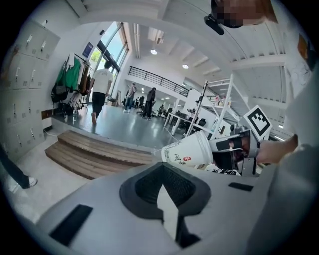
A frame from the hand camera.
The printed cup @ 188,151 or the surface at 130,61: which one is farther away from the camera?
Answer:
surface at 130,61
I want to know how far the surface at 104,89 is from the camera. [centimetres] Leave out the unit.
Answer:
146.6
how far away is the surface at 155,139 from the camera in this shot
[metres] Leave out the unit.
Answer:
1.919
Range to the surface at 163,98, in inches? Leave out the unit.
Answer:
271.6
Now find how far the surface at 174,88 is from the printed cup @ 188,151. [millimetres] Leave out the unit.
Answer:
7756
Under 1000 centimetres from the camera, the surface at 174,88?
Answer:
Yes.
